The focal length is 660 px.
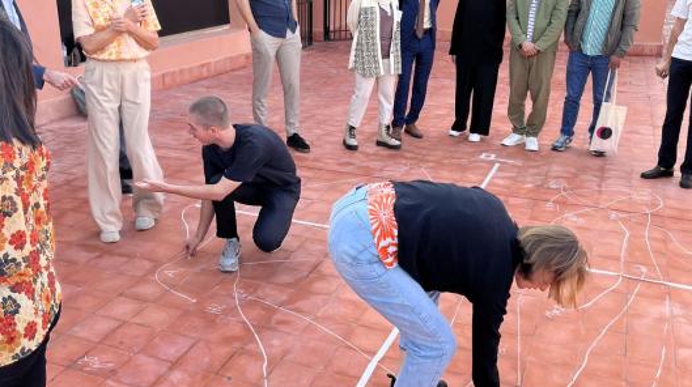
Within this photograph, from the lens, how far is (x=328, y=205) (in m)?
4.61

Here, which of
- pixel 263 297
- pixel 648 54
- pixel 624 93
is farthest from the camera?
pixel 648 54

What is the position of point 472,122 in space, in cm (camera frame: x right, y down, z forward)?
(120, -68, 627)

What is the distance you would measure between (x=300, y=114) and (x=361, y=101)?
1.56 metres

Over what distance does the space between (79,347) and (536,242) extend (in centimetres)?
205

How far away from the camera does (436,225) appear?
2081 millimetres

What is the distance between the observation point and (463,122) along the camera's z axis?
20.8 feet

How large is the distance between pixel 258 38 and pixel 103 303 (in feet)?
9.42

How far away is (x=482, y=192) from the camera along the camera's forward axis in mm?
2190

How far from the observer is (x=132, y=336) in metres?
3.01

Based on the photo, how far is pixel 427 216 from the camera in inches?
82.6

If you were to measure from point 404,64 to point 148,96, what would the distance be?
9.05 feet

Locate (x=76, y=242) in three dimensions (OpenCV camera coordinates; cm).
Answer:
(-160, 29, 394)

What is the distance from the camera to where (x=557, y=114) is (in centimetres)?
734

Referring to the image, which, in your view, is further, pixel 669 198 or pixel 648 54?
pixel 648 54

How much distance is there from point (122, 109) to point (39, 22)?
10.3 feet

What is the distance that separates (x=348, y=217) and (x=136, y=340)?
1.35 m

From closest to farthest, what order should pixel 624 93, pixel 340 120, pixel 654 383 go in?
pixel 654 383, pixel 340 120, pixel 624 93

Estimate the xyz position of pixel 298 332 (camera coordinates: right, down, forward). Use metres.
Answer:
(-0.22, 0.64, 3.07)

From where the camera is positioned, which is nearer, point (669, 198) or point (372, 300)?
point (372, 300)

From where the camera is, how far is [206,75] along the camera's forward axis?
8.94 meters

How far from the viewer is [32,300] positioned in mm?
1550

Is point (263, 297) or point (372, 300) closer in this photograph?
point (372, 300)
